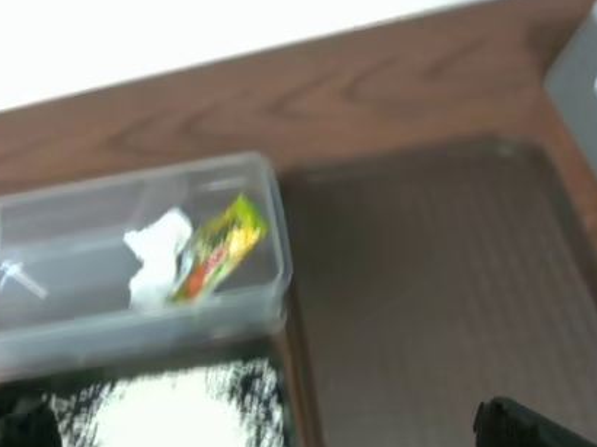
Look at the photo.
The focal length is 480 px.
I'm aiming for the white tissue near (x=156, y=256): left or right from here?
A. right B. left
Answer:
B.
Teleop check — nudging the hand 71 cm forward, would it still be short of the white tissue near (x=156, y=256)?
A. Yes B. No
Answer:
B.
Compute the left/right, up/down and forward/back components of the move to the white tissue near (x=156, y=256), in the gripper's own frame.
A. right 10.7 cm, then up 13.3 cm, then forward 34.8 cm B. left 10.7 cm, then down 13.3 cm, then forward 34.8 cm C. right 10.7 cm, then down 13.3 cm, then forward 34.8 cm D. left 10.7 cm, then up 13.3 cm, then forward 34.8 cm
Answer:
B.
